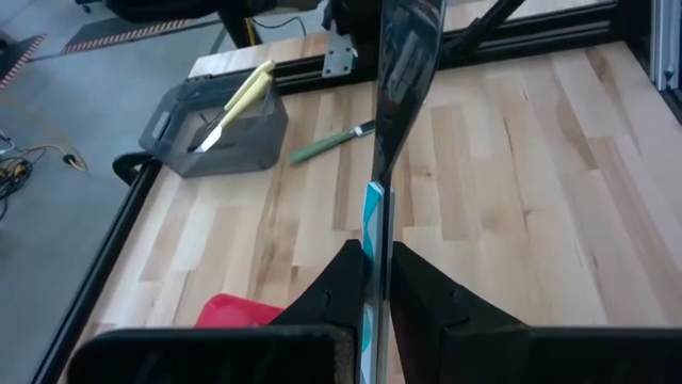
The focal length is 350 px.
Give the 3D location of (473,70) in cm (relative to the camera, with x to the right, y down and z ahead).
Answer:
(19.9, -19.0, 52.7)

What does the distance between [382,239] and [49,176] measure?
2922 millimetres

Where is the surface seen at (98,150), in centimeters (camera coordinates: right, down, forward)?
(-163.9, -29.6, 228.4)

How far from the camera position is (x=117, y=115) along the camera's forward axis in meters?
2.478

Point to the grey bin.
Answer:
(213, 127)

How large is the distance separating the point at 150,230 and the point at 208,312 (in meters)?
0.235

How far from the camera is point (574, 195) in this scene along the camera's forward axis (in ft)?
1.229

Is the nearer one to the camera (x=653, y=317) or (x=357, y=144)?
(x=653, y=317)

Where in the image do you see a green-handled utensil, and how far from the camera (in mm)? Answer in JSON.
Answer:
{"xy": [327, 143], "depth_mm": 508}

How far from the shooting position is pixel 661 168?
1.208ft

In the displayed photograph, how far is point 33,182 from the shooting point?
2261mm

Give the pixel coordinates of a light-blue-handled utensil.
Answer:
(372, 213)

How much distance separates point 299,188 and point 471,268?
0.243 metres

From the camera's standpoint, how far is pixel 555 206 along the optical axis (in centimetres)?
37.3

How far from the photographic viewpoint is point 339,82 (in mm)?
581

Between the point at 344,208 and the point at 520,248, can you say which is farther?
the point at 344,208

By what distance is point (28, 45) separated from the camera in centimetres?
374.9

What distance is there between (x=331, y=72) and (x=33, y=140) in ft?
10.068

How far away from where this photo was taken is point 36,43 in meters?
3.738

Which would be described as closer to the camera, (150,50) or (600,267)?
(600,267)
